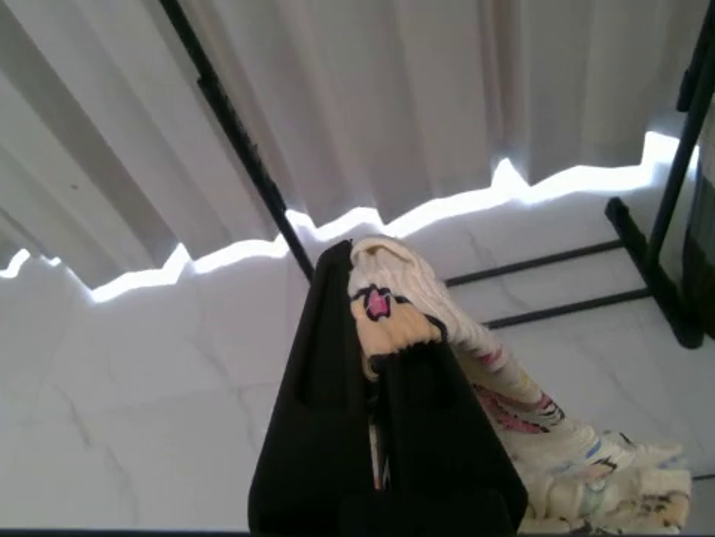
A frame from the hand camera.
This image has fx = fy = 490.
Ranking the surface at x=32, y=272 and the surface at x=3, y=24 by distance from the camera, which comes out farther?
surface at x=32, y=272
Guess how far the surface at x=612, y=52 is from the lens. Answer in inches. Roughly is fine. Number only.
43
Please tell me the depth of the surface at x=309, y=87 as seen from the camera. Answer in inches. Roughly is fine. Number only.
44
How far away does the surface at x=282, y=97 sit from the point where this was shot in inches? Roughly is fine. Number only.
45
